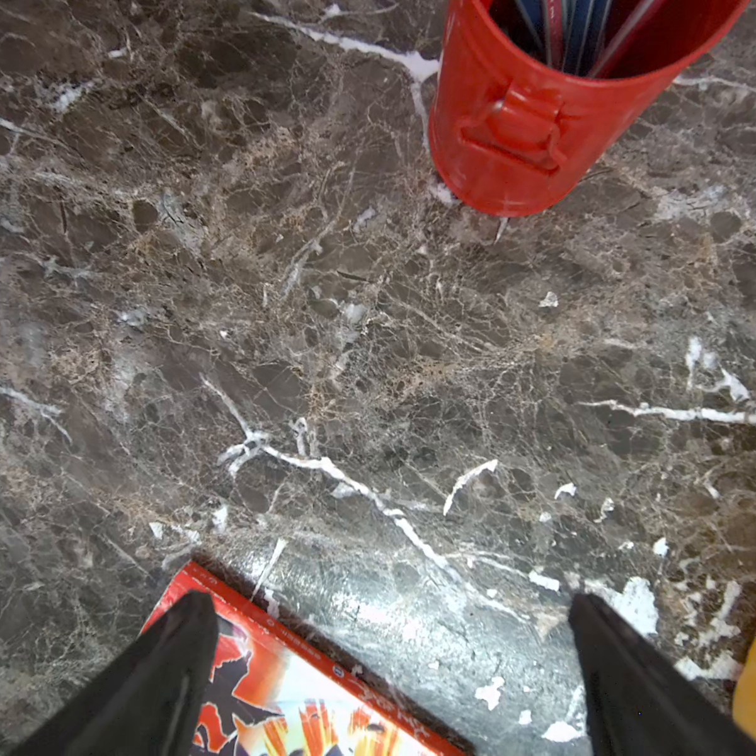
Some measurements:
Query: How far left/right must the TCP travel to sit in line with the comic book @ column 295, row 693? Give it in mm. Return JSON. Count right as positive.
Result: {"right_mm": -53}
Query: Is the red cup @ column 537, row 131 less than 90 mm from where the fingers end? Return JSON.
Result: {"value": false}
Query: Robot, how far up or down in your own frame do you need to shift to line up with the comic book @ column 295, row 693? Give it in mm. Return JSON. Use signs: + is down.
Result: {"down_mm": 164}
